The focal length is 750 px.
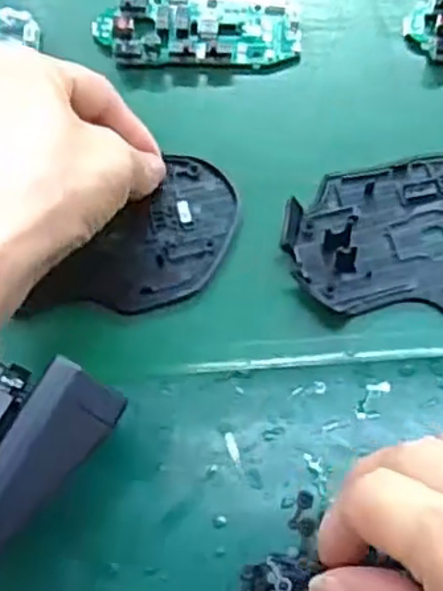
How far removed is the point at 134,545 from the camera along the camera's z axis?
0.916 feet

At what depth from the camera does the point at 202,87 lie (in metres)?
0.370

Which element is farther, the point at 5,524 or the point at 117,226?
the point at 117,226

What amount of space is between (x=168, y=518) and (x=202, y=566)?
0.022 m

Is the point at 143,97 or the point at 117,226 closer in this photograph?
the point at 117,226

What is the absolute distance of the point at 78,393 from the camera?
24.4cm

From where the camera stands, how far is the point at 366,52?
36.6cm

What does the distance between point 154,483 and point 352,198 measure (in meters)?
0.148

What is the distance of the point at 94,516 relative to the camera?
0.938 ft

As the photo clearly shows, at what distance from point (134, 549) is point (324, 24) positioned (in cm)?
25.9

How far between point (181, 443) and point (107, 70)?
18.8 centimetres

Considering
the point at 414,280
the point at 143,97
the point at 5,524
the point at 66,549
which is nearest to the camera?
the point at 5,524

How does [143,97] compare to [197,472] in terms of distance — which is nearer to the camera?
[197,472]

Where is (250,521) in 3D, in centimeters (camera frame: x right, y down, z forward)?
(1.1, 8.4, 27.5)

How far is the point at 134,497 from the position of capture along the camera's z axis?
0.287 m

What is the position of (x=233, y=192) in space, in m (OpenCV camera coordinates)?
(0.006, -0.045, 0.334)

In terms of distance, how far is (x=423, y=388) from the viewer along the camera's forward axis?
0.950 feet

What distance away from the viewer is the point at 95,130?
26.6cm

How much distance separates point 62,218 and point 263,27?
17.4 cm

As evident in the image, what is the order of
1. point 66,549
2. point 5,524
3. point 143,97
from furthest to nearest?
point 143,97 → point 66,549 → point 5,524

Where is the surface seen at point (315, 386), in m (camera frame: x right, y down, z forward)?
(0.037, 0.036, 0.296)

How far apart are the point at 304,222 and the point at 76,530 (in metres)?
0.157

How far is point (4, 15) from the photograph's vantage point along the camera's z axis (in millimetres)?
379
